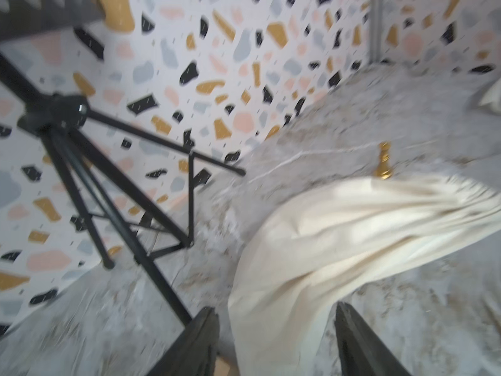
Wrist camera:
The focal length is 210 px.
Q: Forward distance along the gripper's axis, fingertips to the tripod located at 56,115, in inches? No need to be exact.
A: 6 inches
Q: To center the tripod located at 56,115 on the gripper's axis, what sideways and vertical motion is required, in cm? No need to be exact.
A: 21 centimetres left; 6 centimetres up
